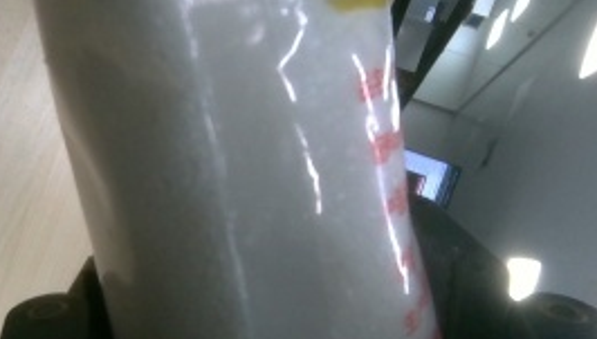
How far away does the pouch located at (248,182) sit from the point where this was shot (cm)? The distance between the lens and the pouch located at (248,182) is 6.7 centimeters.
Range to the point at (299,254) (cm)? Measured from the camera, the point at (299,254) is 6.9 centimeters away.
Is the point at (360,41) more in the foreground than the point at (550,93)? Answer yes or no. Yes.
